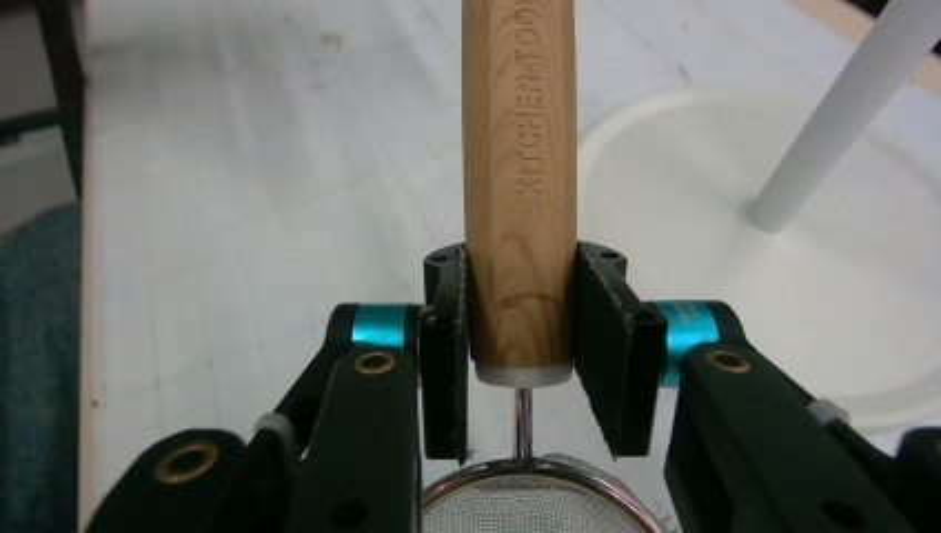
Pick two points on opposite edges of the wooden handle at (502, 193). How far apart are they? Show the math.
Physical span ≈ 2.2 cm
Endpoints: (464, 194), (573, 193)
Span in the image = √((573 − 464)² + (194 − 193)²) = 109 px
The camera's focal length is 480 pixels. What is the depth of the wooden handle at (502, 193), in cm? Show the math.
Depth = focal length × physical span ÷ span in the image = 480 × 2.2 ÷ 109 = 9.7 cm
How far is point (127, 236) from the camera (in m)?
0.264
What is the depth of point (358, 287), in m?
0.241
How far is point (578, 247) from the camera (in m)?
0.100
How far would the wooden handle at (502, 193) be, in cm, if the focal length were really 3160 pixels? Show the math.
Depth = focal length × physical span ÷ span in the image = 3160 × 2.2 ÷ 109 = 63.8 cm
